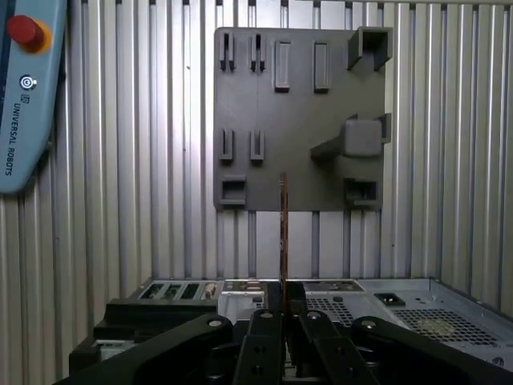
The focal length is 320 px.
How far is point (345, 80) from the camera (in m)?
0.378
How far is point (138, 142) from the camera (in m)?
0.380
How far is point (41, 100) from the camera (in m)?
0.343
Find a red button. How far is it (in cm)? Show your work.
Pixel: (24, 30)
Edges: (16, 42), (35, 22)
Span in the image = sqrt((35 - 16)^2 + (42 - 22)^2) = 28 px
Real span: about 2.9 cm
Distance = focal length * real span / span in the image = 320 * 2.9 / 28 = 33.1 cm
